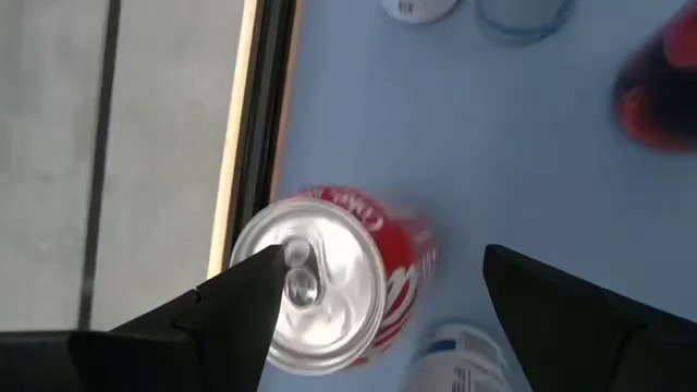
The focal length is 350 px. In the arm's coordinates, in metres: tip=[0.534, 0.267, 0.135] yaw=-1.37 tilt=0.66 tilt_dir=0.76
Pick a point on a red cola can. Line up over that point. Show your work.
Red cola can: at (326, 277)
Where the gripper would land: (383, 258)
Gap right in the picture: about -0.010 m
Gap up in the picture: about -0.005 m
Picture right, in the arm's axes = (cos(yaw), sin(yaw)) = (cos(-1.37), sin(-1.37)) = (0.199, -0.980)
Picture up, in the arm's axes = (-sin(yaw), cos(yaw)) = (0.980, 0.199)
Move = gap right * picture right + gap up * picture up = -0.010 * (0.199, -0.980) + (-0.005) * (0.980, 0.199) = (-0.007, 0.009) m
New position = tip + move = (0.534, 0.267) + (-0.007, 0.009) = (0.527, 0.276) m
Distance to move = sqrt((-0.007)^2 + 0.009^2) = 0.011 m
Lined up to begin with (within 0.02 m)? 0.011 < 0.02, so yes
